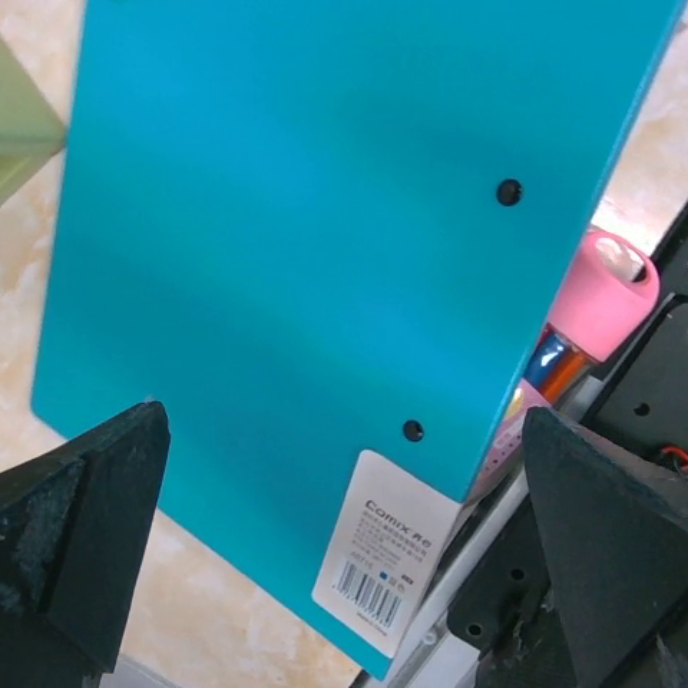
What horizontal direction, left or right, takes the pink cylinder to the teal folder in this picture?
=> left
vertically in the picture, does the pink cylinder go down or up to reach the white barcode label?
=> down
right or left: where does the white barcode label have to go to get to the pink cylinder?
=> right
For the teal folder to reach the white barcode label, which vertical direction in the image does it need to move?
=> down
